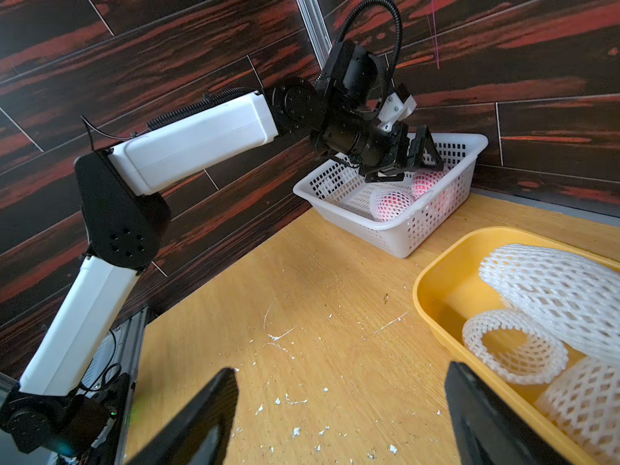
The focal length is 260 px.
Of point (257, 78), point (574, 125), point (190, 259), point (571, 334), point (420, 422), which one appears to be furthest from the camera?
point (190, 259)

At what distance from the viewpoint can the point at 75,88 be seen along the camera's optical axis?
567 millimetres

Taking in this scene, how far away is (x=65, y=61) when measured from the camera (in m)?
0.550

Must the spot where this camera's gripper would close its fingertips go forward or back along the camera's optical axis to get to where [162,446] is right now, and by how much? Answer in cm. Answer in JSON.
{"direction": "back", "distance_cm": 2.7}

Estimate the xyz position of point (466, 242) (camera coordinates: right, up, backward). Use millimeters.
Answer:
(208, -13, -324)

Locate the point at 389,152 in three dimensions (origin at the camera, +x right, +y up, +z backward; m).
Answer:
(0.128, 0.120, -0.401)

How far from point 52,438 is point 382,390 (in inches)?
17.79

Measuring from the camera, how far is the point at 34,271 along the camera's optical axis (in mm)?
634

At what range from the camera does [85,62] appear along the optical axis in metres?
0.560

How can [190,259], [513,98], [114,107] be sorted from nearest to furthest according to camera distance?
[513,98]
[114,107]
[190,259]

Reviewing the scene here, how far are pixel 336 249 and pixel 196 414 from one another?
483mm

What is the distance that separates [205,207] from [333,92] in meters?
0.509

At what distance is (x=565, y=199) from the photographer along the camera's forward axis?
1.214 feet

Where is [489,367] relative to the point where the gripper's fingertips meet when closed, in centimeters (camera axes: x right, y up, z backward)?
(14.5, -5.9, -11.5)

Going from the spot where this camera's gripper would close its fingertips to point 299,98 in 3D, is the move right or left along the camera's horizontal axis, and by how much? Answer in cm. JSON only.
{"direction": "left", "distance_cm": 2.2}

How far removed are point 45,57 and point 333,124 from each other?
578mm

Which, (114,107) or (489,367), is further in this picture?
(114,107)

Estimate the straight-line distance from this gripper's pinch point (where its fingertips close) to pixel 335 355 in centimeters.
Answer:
29.5

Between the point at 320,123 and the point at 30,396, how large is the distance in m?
0.503

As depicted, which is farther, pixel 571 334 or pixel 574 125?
pixel 574 125

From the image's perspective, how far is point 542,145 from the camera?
359 millimetres

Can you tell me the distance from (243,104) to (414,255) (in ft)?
1.105

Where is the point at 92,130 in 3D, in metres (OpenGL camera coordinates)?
(-0.452, 0.200, -0.595)

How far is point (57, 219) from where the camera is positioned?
2.038ft

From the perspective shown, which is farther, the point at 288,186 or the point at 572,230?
the point at 288,186

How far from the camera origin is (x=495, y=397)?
70mm

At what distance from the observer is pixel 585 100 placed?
28.8 cm
